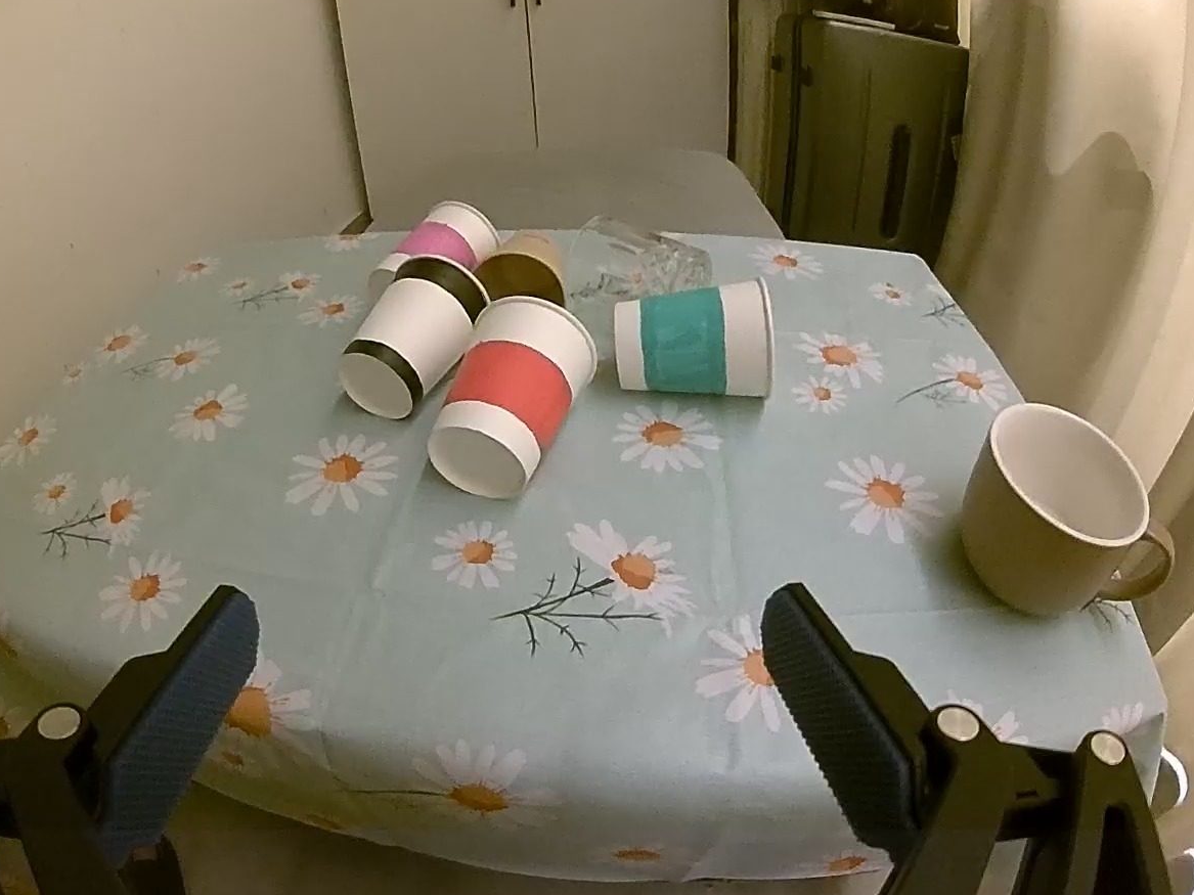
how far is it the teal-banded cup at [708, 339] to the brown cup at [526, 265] approx. 5.3 in
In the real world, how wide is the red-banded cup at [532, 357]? approx. 2.3 in
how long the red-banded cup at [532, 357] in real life approx. 4.3 in
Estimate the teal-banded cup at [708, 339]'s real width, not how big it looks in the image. approx. 2.3 in
